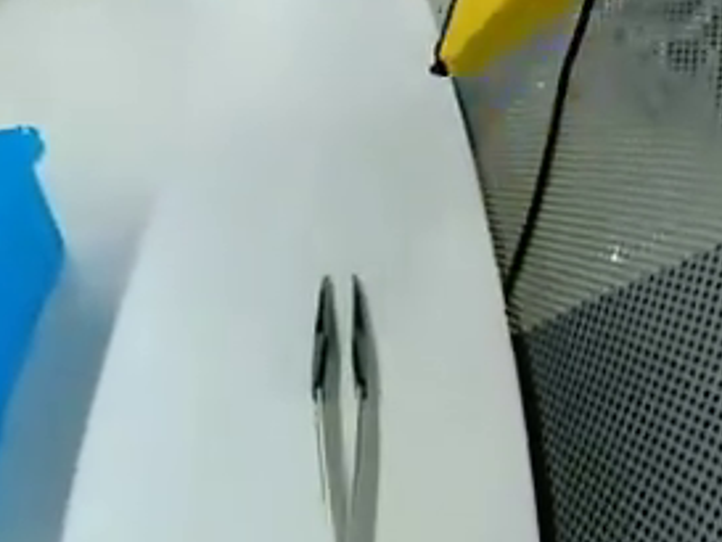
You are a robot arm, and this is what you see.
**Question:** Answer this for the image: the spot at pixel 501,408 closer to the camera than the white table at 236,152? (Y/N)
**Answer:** Y

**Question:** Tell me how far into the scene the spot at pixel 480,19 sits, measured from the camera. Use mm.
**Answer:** 105 millimeters

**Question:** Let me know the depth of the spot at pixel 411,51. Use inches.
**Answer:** 12.4 inches

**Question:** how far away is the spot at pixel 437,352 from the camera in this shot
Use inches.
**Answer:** 6.8 inches

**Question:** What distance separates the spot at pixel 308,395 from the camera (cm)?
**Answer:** 16.1 centimeters

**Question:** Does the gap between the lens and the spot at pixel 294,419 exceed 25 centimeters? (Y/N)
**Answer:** N

